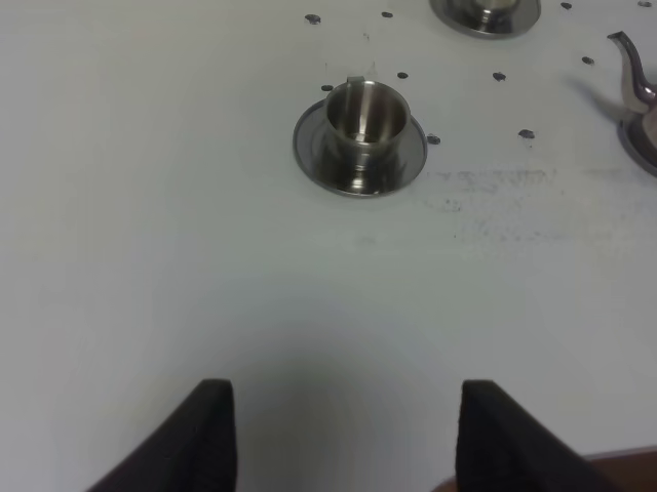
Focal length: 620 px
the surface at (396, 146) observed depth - 39 centimeters.
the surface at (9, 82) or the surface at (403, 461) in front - The surface at (403, 461).
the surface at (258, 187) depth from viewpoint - 39 centimeters.
